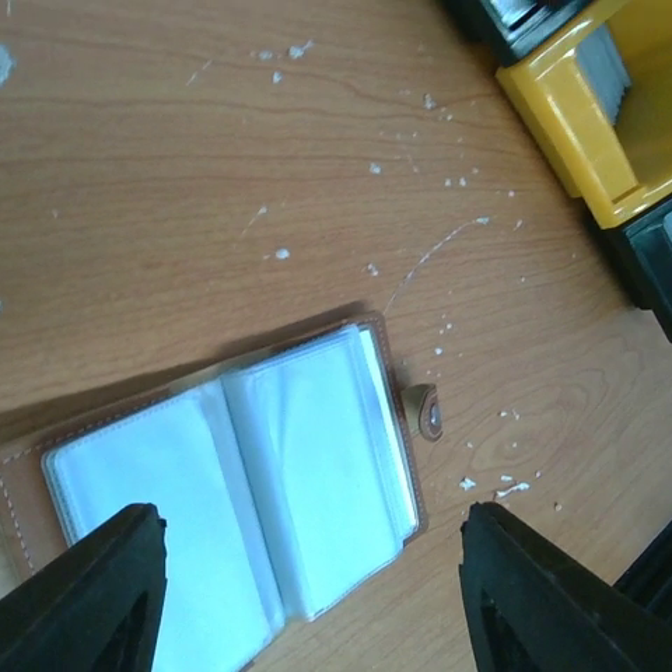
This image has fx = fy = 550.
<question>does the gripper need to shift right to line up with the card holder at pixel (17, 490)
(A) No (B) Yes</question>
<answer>A</answer>
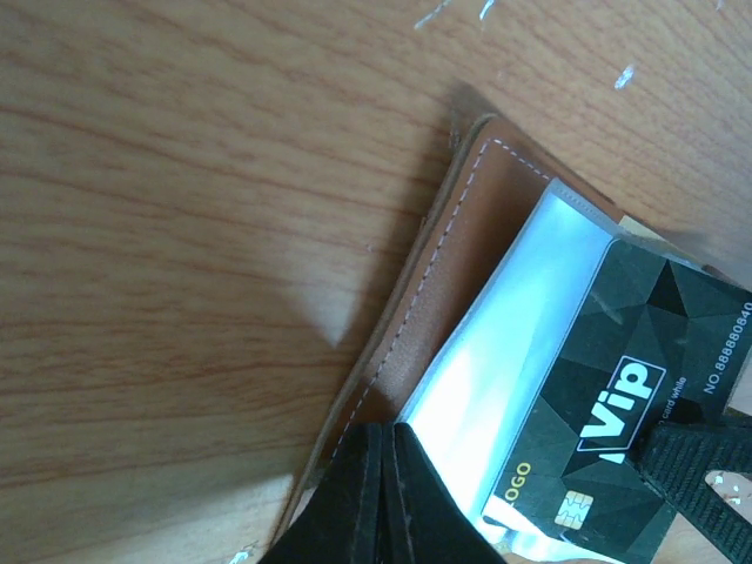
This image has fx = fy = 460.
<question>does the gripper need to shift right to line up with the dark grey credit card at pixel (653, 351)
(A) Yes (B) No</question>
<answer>A</answer>
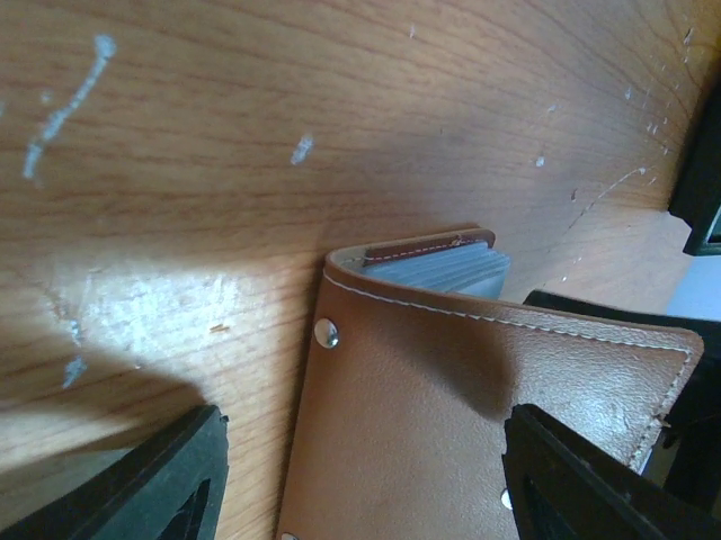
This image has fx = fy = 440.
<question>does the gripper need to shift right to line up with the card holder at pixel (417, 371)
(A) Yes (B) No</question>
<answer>A</answer>
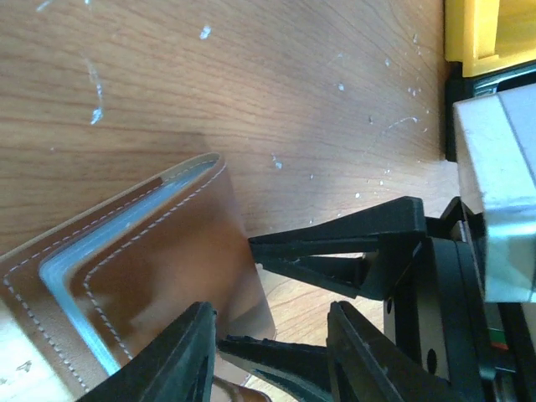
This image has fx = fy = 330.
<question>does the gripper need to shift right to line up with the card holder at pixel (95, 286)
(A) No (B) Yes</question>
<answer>A</answer>
